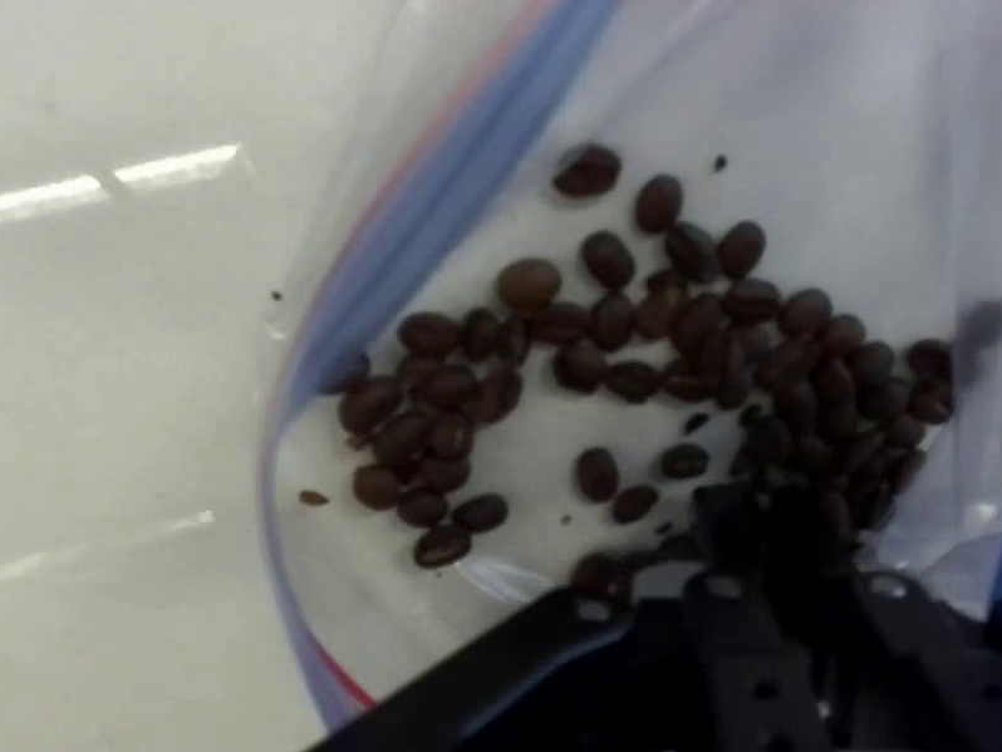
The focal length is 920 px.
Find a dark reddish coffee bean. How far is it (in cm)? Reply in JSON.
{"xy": [530, 280], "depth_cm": 15.3}
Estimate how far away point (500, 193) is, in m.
0.148
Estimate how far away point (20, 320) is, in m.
0.139
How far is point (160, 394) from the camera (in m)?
0.149
